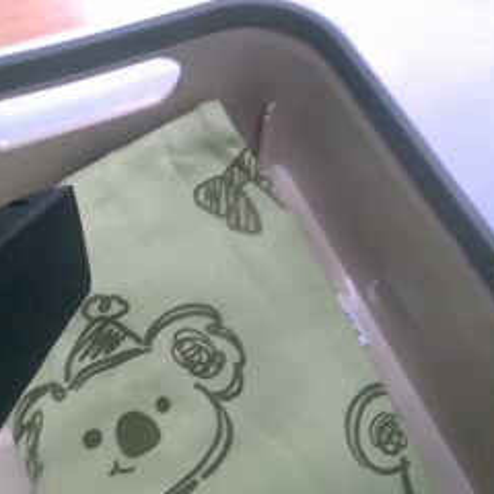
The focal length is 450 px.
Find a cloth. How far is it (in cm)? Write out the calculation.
Pixel: (241, 340)
Endpoints: (18, 452), (331, 290)
Size in pixels = √((331 − 18)² + (452 − 290)²) = 352 px
Physical size ≈ 12.6 cm
Depth = focal length × physical size / size in pixels = 450 × 12.6 / 352 = 16.1 cm
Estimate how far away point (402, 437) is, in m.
0.159
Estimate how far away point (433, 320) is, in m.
0.167
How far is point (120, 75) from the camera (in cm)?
18.7
